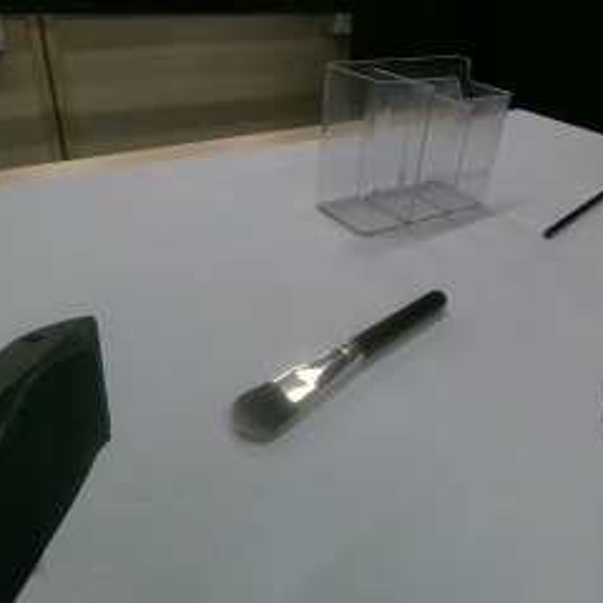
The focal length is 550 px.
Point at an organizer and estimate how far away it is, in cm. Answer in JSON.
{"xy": [413, 119], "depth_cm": 34.0}
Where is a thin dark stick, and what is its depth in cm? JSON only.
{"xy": [576, 214], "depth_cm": 41.9}
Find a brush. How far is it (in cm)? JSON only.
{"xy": [275, 403], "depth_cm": 22.1}
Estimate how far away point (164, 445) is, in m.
0.209
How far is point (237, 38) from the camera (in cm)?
154.2
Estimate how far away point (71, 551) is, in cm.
17.1
